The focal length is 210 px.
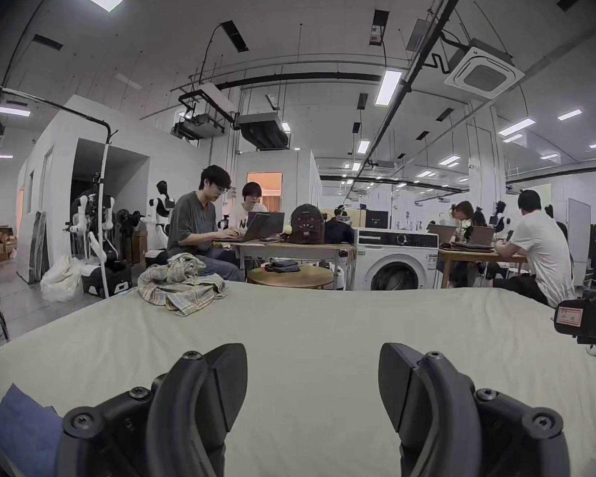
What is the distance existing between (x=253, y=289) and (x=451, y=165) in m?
8.282

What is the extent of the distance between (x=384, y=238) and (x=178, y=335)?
4.006 ft

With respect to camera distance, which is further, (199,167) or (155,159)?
(199,167)

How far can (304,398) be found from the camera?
0.297 meters

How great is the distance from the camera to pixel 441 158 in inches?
251.51

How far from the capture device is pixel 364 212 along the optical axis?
294.03 inches

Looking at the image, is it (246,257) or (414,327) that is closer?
(414,327)

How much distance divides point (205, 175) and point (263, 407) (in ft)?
4.813

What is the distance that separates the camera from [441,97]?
15.091 feet

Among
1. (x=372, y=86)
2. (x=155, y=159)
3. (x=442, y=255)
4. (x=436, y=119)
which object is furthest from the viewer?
(x=436, y=119)

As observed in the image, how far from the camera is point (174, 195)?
4695 millimetres

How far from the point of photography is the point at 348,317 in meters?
0.647

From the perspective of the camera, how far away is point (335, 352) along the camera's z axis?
1.461 ft

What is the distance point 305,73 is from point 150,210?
143.49 inches

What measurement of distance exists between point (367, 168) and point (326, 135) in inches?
79.50

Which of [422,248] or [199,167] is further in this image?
[199,167]

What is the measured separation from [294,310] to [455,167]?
8210mm

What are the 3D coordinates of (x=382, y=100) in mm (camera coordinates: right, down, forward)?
(1636, -2782, 3451)

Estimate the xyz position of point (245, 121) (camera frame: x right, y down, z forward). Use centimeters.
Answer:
(-134.1, -294.4, 473.4)

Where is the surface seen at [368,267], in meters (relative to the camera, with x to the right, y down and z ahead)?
(0.457, 0.189, 1.314)

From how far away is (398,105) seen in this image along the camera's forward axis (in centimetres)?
372.0

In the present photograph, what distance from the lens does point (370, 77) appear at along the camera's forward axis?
2998mm

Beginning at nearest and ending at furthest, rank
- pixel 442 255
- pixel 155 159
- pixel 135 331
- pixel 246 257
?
pixel 135 331
pixel 442 255
pixel 246 257
pixel 155 159
